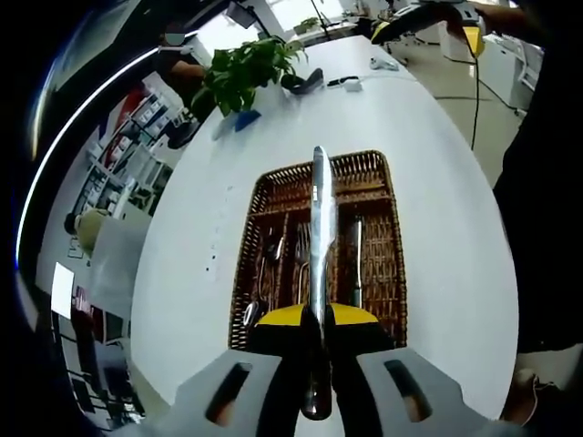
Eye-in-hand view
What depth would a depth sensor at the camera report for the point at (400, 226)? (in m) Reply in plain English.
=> 0.28 meters or so.
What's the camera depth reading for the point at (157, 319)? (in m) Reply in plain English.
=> It's about 0.40 meters away.
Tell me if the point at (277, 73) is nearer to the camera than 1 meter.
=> Yes
